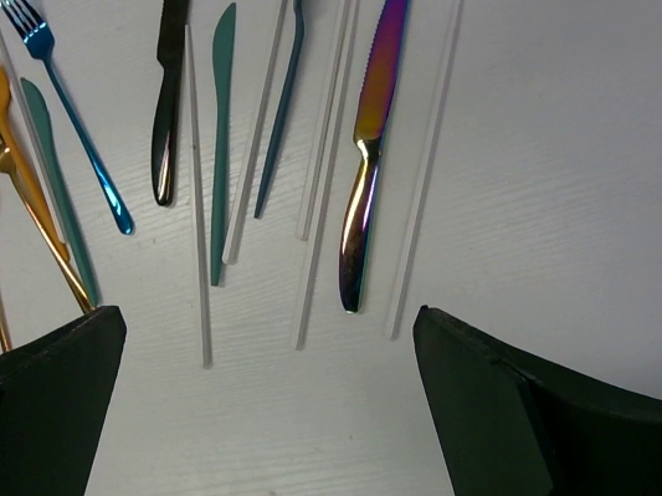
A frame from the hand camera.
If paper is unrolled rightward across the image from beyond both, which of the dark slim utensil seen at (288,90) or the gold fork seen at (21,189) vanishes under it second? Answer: the dark slim utensil
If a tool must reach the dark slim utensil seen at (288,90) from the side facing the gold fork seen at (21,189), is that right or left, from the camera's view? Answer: left
